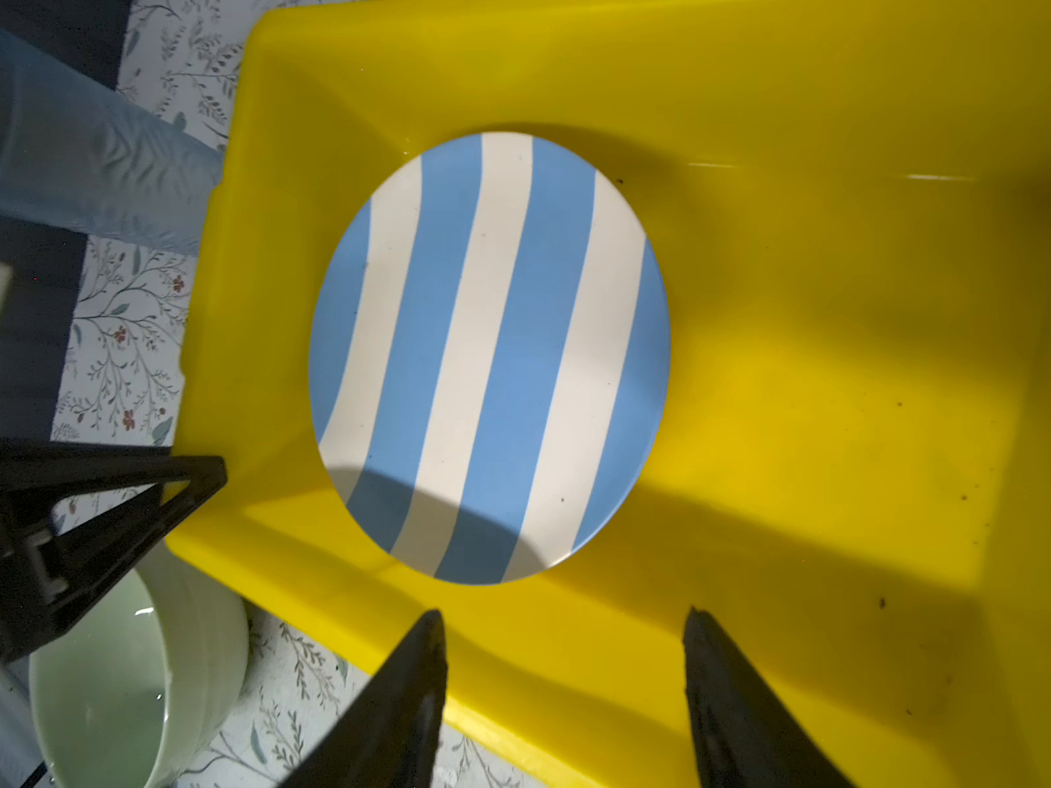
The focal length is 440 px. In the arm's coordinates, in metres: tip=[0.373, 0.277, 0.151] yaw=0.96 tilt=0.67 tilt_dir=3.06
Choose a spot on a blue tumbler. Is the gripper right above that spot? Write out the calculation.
Blue tumbler: at (83, 171)
Going straight down, the gripper lands at: (662, 519)
Error right in the picture ≈ -0.272 m
Error up in the picture ≈ 0.166 m
Picture right, in the arm's axes = (cos(yaw), sin(yaw)) = (cos(0.96), sin(0.96)) = (0.574, 0.819)
Picture up, in the arm's axes = (-sin(yaw), cos(yaw)) = (-0.819, 0.574)
Move = error right × picture right + error up × picture up = -0.272 × (0.574, 0.819) + 0.166 × (-0.819, 0.574) = (-0.292, -0.127) m
Goal = tip + move = (0.373, 0.277) + (-0.292, -0.127) = (0.081, 0.150) m
Distance to move = √((-0.292)² + (-0.127)²) = 0.318 m
Lined up (within 0.02 m)? 0.318 ≥ 0.02, so no
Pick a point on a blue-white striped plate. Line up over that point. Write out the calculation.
Blue-white striped plate: at (492, 355)
Going straight down, the gripper lands at: (662, 519)
Error right in the picture ≈ -0.074 m
Error up in the picture ≈ 0.075 m
Picture right, in the arm's axes = (cos(yaw), sin(yaw)) = (cos(0.96), sin(0.96)) = (0.574, 0.819)
Picture up, in the arm's axes = (-sin(yaw), cos(yaw)) = (-0.819, 0.574)
Move = error right × picture right + error up × picture up = -0.074 × (0.574, 0.819) + 0.075 × (-0.819, 0.574) = (-0.104, -0.018) m
Goal = tip + move = (0.373, 0.277) + (-0.104, -0.018) = (0.269, 0.259) m
Distance to move = √((-0.104)² + (-0.018)²) = 0.106 m
Lined up to begin with (within 0.02 m)? 0.106 ≥ 0.02, so no
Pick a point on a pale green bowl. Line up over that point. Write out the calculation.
Pale green bowl: at (131, 681)
Going straight down, the gripper lands at: (662, 519)
Error right in the picture ≈ -0.400 m
Error up in the picture ≈ -0.137 m
Picture right, in the arm's axes = (cos(yaw), sin(yaw)) = (cos(0.96), sin(0.96)) = (0.574, 0.819)
Picture up, in the arm's axes = (-sin(yaw), cos(yaw)) = (-0.819, 0.574)
Move = error right × picture right + error up × picture up = -0.400 × (0.574, 0.819) + (-0.137) × (-0.819, 0.574) = (-0.117, -0.406) m
Goal = tip + move = (0.373, 0.277) + (-0.117, -0.406) = (0.256, -0.129) m
Distance to move = √((-0.117)² + (-0.406)²) = 0.423 m
Lined up to begin with (within 0.02 m)? 0.423 ≥ 0.02, so no
